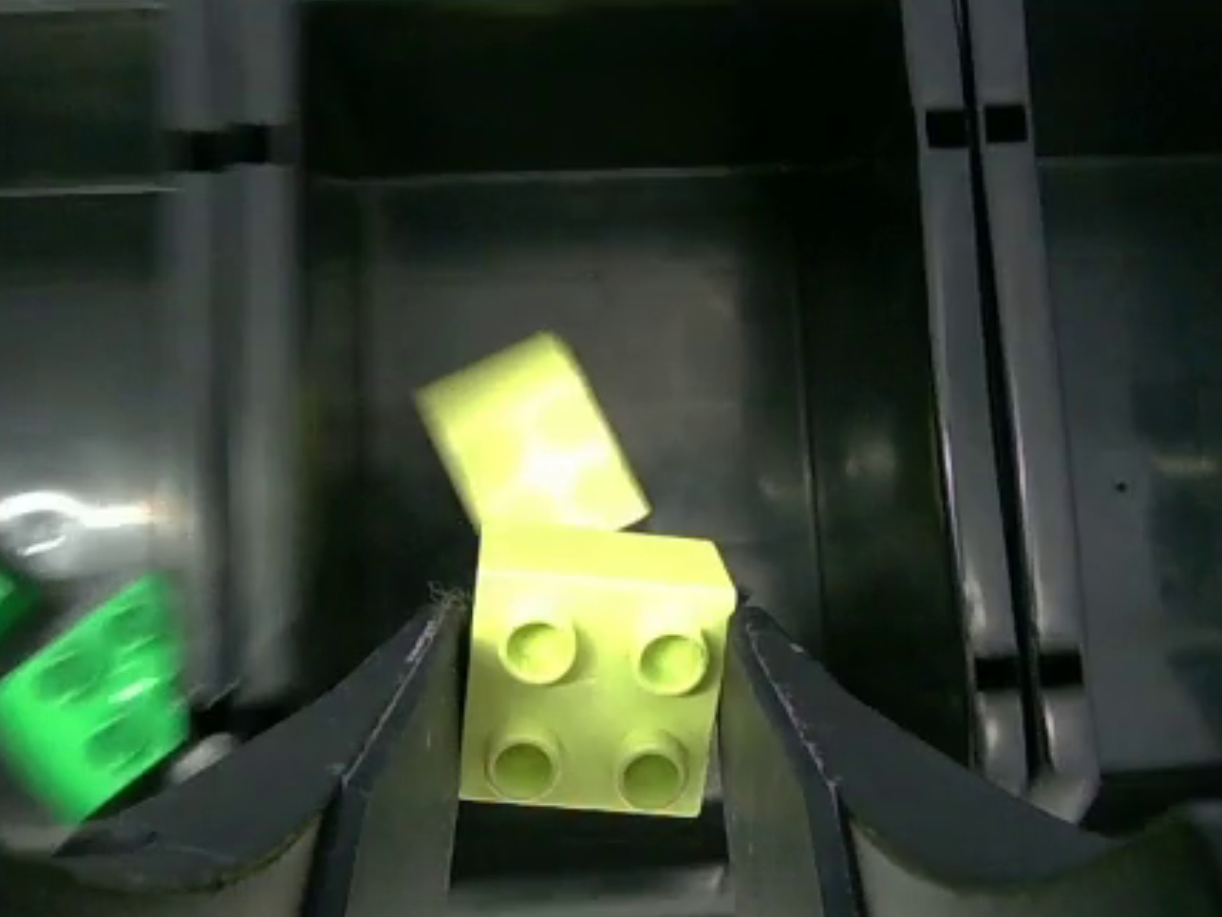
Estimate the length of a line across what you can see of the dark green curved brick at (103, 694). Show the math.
Actual size ≈ 3.1 cm
Edge pixels: (61, 638), (155, 764)
Apparent size = √((155 − 61)² + (764 − 638)²) = 157 px
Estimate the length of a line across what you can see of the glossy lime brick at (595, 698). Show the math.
Actual size ≈ 3.4 cm
Edge pixels: (586, 806), (611, 534)
Apparent size = √((611 − 586)² + (806 − 534)²) = 273 px
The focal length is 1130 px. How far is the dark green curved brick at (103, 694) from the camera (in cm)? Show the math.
Distance = focal length × actual size ÷ apparent size = 1130 × 3.1 ÷ 157 = 22.3 cm
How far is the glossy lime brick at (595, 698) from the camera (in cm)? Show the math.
Distance = focal length × actual size ÷ apparent size = 1130 × 3.4 ÷ 273 = 14.1 cm
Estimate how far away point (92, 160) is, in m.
0.234
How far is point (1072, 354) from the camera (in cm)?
25.7
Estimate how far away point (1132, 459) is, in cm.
25.5
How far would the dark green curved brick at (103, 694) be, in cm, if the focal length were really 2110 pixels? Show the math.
Distance = focal length × actual size ÷ apparent size = 2110 × 3.1 ÷ 157 = 41.7 cm
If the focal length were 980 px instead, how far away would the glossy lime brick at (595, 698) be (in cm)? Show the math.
Distance = focal length × actual size ÷ apparent size = 980 × 3.4 ÷ 273 = 12.2 cm
